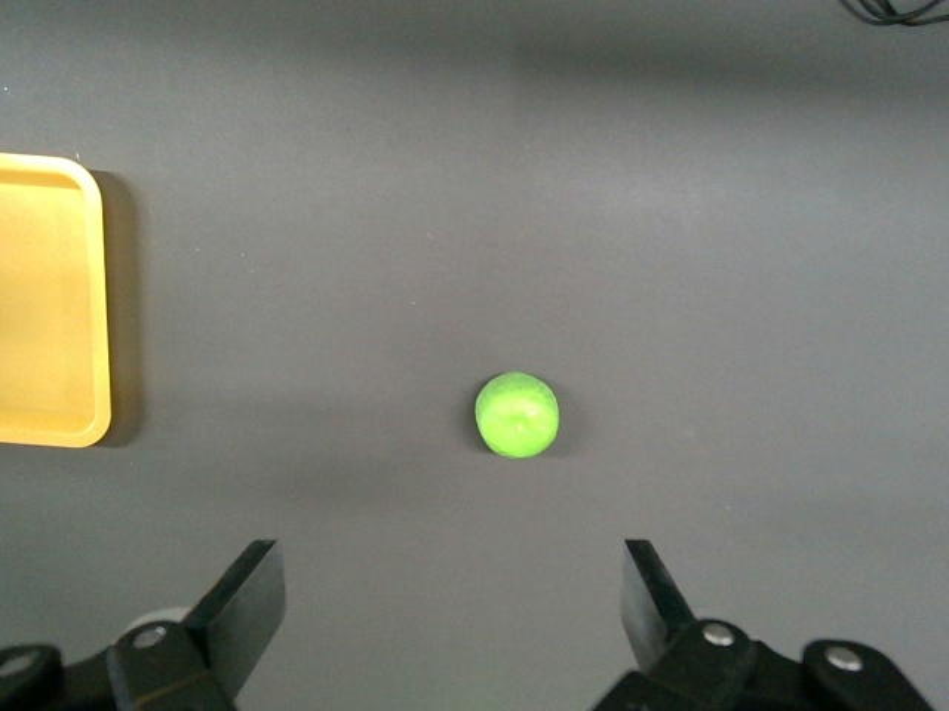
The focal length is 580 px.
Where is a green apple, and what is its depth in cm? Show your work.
Location: (515, 408)
Edge pixels: (517, 372), (517, 456)
Size in pixels = 456 - 372 = 84 px
True size ≈ 7.4 cm
Distance = focal length * true size / size in pixels = 580 * 7.4 / 84 = 51.1 cm
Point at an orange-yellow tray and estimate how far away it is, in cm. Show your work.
Location: (54, 336)
Edge pixels: (55, 159), (55, 445)
Size in pixels = 445 - 159 = 286 px
True size ≈ 26.4 cm
Distance = focal length * true size / size in pixels = 580 * 26.4 / 286 = 53.5 cm
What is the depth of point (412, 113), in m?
0.504
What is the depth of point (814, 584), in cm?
57.6
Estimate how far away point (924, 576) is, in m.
0.571
